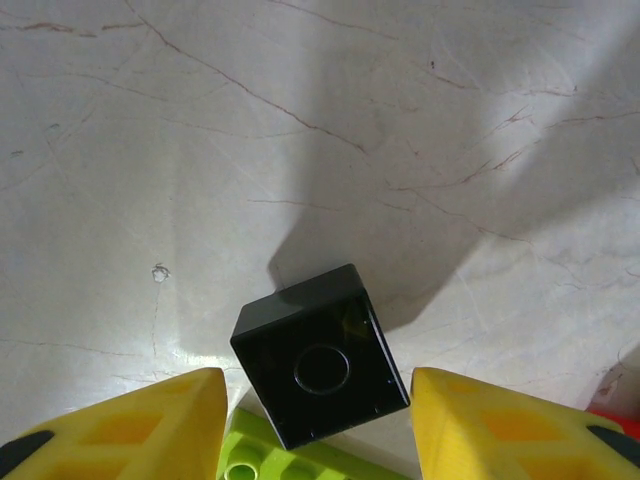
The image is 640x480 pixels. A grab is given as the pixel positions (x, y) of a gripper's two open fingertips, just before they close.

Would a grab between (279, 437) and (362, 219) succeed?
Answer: Yes

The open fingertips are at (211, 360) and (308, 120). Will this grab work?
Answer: No

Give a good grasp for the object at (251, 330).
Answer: [[224, 373], [416, 299]]

